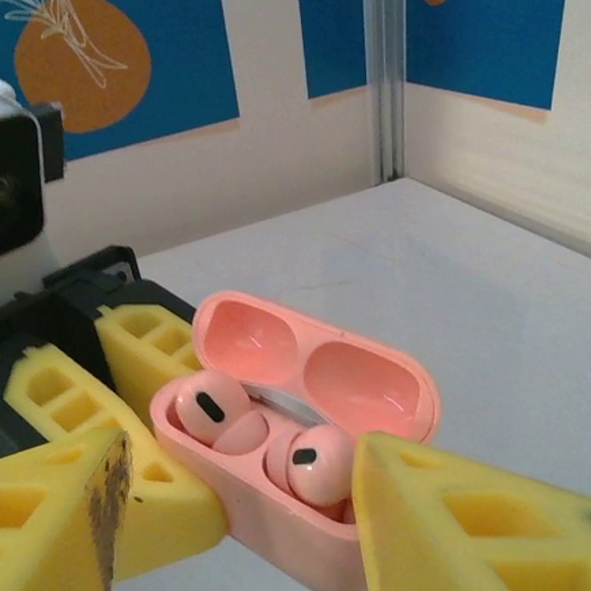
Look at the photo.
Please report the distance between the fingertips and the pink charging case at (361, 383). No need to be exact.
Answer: The fingertips are 32 millimeters from the pink charging case.
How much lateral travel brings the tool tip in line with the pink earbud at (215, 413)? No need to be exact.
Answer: Approximately 5 millimeters left.
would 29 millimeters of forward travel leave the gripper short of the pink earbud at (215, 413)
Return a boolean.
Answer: false
